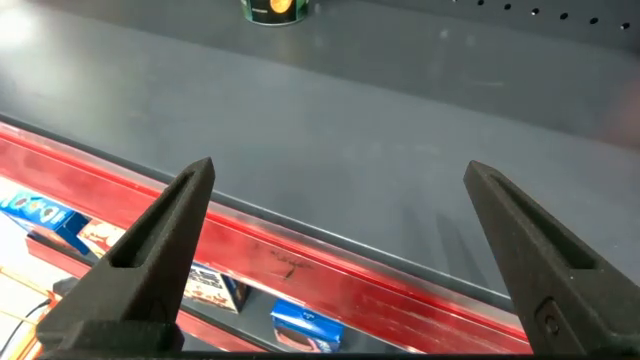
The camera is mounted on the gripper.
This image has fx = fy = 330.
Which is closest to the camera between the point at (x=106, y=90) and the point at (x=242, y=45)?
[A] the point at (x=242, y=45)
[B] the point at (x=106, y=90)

B

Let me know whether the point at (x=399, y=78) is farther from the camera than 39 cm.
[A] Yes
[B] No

B

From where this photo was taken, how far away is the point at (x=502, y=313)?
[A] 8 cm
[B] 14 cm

B

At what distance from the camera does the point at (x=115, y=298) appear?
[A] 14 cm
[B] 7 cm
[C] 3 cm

B

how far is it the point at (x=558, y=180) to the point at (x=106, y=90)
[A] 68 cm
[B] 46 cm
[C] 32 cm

C

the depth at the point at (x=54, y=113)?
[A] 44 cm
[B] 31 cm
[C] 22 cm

C

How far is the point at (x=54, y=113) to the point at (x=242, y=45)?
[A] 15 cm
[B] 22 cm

A

